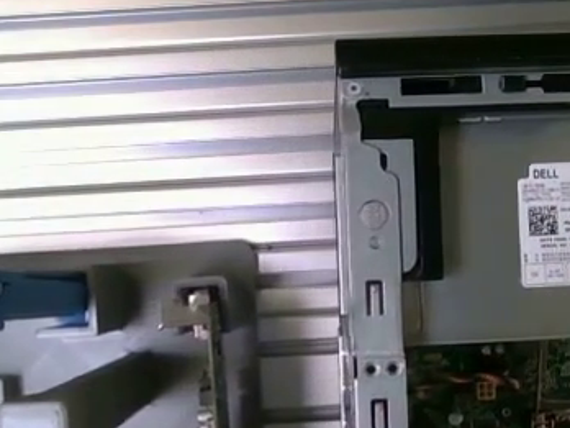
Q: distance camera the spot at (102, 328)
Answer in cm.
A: 34.4 centimeters
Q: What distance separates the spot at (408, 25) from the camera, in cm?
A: 37.8 centimeters
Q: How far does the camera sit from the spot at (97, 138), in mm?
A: 389 millimeters
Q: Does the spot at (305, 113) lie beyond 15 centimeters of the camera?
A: yes
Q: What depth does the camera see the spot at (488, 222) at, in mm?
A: 217 millimeters
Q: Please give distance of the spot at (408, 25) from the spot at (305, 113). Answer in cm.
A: 7.8 centimeters
